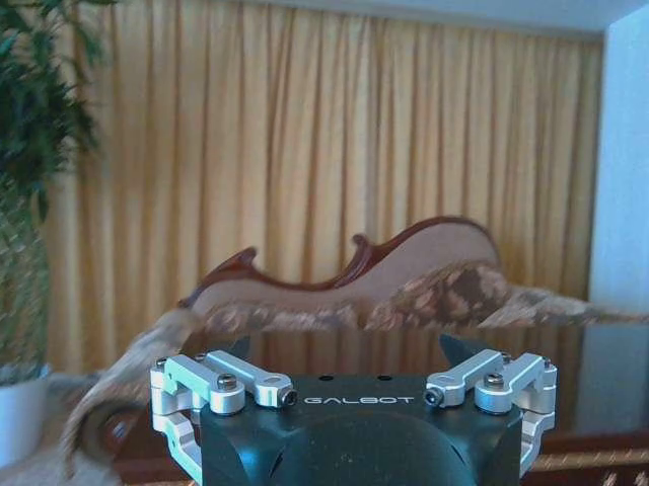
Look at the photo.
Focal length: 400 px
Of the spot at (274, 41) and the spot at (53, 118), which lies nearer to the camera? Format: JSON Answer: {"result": "spot at (53, 118)"}
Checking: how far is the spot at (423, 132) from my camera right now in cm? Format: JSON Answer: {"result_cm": 268}
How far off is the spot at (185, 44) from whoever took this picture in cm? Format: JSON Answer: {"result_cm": 234}
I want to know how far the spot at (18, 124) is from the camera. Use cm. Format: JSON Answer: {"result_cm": 156}
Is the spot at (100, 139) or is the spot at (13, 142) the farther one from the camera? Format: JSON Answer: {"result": "spot at (100, 139)"}
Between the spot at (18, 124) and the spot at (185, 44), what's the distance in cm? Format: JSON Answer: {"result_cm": 112}
